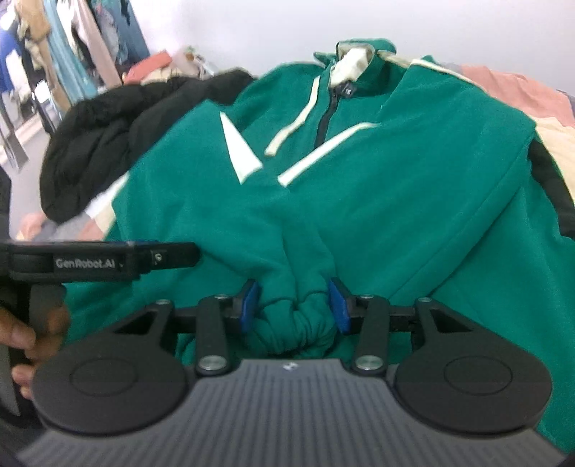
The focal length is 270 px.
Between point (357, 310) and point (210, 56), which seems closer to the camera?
point (357, 310)

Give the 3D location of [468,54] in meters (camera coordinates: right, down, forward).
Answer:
(0.870, -0.854, 0.901)

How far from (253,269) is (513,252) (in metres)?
0.176

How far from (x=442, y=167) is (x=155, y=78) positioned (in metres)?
1.811

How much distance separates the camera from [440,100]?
0.893 ft

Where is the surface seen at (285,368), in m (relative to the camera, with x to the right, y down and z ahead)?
(-0.002, 0.033, 0.057)

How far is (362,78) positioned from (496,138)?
0.849ft

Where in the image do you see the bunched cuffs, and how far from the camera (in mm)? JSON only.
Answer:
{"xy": [295, 323], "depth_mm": 129}

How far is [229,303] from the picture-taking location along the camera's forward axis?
0.102 meters

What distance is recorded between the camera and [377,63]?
35.4cm

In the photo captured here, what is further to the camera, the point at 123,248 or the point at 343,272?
the point at 343,272

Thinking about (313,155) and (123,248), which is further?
(313,155)

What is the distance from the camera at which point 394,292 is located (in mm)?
154

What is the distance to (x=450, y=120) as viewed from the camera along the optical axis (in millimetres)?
240

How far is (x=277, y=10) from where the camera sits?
3.696 ft

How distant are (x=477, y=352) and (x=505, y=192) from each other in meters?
0.166

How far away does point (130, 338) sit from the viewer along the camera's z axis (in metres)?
0.059

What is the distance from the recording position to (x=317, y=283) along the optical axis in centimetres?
14.5
